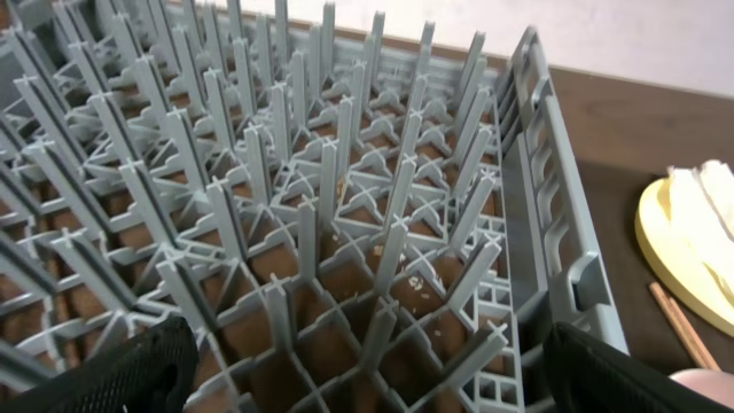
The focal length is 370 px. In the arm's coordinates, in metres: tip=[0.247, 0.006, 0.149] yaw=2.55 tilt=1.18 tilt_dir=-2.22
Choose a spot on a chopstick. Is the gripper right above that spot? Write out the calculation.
Chopstick: pixel (692, 342)
Spot straight below the gripper: below the picture
Offset right in the picture ≈ 0.265 m
Offset up in the picture ≈ 0.071 m
Picture right, in the arm's axes = (cos(yaw), sin(yaw)) = (cos(2.55), sin(2.55)) = (-0.830, 0.558)
Picture up, in the arm's axes = (-sin(yaw), cos(yaw)) = (-0.558, -0.830)
Move = offset right * picture right + offset up * picture up = 0.265 * (-0.830, 0.558) + 0.071 * (-0.558, -0.830) = (-0.260, 0.089) m
New position = tip + move = (0.247, 0.006) + (-0.260, 0.089) = (-0.013, 0.095) m
Distance to move = sqrt((-0.260)^2 + 0.089^2) = 0.275 m
Lined up (within 0.02 m)? 0.275 >= 0.02, so no
